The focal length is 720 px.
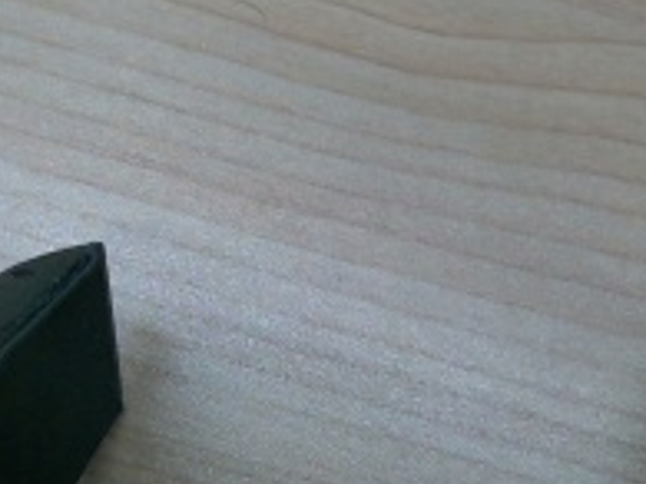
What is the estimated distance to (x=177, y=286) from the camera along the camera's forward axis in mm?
107

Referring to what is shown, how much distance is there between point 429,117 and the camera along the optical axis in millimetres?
115

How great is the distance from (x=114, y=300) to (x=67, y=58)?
4.3 centimetres

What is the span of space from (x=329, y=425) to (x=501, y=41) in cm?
7.0

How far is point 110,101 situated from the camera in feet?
0.39

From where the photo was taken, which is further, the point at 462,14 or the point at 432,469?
the point at 462,14

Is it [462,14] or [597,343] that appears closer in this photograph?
[597,343]

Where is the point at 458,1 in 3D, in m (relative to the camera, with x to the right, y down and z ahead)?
(0.024, -0.042, 0.123)

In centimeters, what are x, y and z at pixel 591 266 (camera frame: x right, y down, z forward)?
(4.0, 0.4, 10.6)

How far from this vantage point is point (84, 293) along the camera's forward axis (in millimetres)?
79

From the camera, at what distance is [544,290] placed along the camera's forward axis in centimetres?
10.5

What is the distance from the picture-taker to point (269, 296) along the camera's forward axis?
0.347 feet

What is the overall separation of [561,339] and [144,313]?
2.37 inches

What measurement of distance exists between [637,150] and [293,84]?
0.187 feet

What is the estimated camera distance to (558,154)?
0.370 ft

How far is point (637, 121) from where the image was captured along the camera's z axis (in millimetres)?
114

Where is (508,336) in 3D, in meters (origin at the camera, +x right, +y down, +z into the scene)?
(0.027, 0.014, 0.103)

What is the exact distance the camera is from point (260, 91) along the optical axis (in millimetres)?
118

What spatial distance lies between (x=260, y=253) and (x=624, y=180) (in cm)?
5.8

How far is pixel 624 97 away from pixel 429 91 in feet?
0.11
